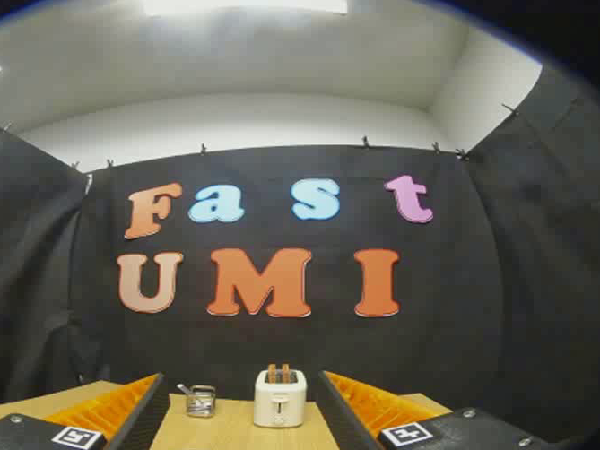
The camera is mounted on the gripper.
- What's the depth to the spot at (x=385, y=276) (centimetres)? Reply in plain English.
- From the lens, the spot at (x=385, y=276) is about 97.9 cm away.
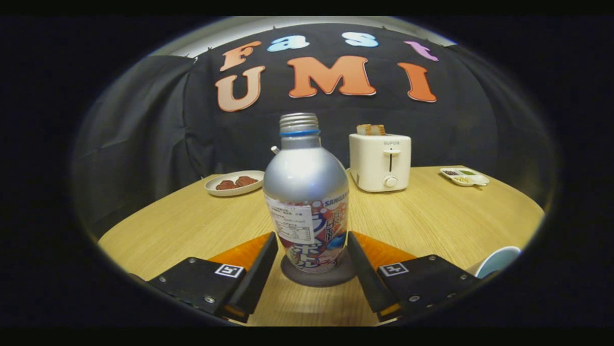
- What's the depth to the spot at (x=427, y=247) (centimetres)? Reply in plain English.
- From the lens, the spot at (x=427, y=247) is about 15.6 cm away.
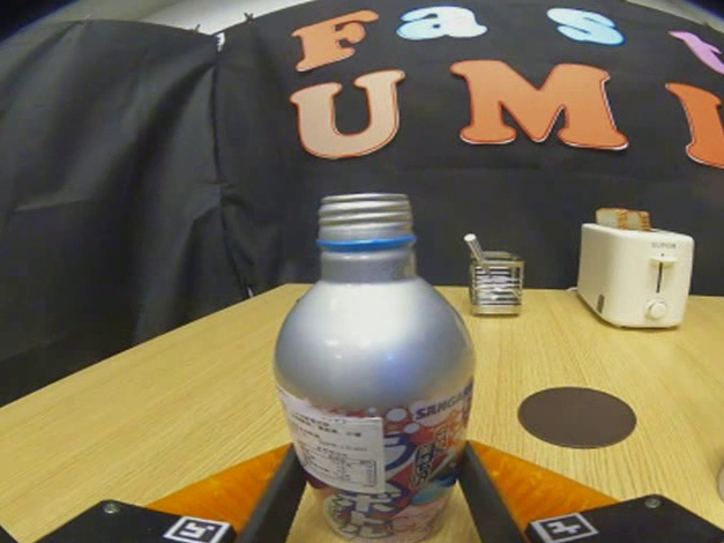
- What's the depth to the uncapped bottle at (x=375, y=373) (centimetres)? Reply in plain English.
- From the lens, the uncapped bottle at (x=375, y=373) is about 9.9 cm away.
